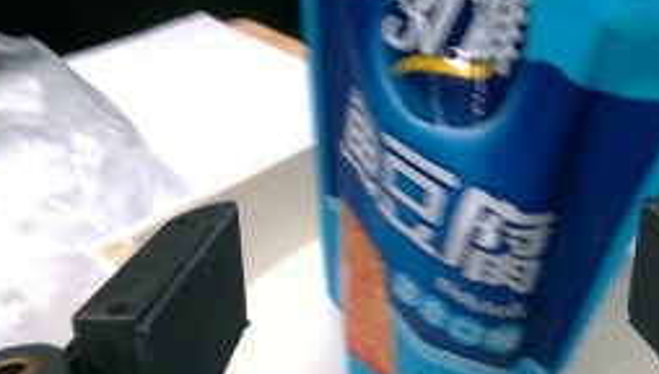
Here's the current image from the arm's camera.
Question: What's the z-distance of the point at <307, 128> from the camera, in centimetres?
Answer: 53.8 centimetres

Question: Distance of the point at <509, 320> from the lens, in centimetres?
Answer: 20.3 centimetres

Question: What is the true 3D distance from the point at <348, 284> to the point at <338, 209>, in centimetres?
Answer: 3.9 centimetres

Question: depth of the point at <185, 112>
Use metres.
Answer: 0.568 metres

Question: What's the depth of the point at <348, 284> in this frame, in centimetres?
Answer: 27.4 centimetres

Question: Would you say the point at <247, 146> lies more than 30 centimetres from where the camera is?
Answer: yes

